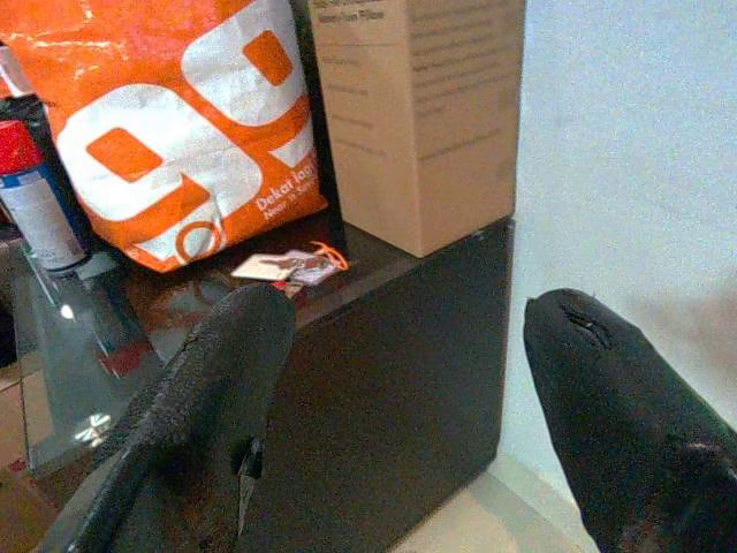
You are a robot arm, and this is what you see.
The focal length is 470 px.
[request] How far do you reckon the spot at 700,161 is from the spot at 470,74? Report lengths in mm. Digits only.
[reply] 236
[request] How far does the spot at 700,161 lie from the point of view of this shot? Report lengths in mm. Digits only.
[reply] 436
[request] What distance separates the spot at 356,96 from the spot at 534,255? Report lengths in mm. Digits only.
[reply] 318
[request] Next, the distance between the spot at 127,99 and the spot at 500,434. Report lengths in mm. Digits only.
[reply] 820
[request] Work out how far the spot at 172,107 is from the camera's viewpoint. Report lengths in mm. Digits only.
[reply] 522
